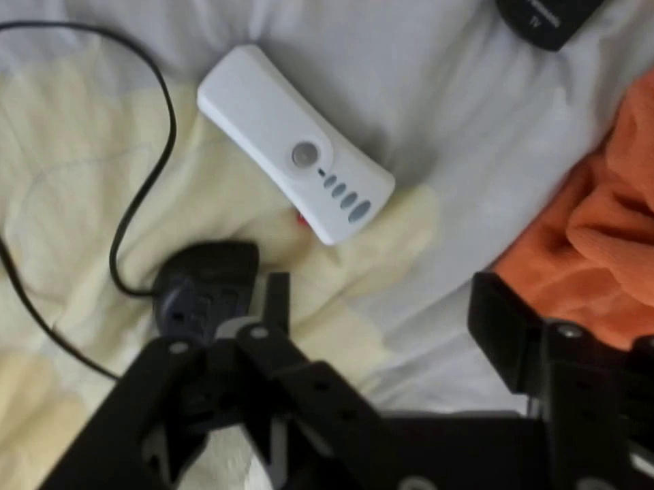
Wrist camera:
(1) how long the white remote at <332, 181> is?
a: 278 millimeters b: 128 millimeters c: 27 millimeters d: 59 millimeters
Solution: b
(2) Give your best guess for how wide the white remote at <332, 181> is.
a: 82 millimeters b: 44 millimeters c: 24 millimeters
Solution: b
